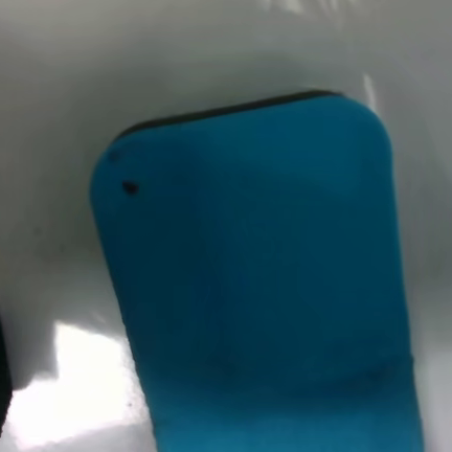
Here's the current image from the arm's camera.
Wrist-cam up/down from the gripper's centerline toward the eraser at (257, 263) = Up.
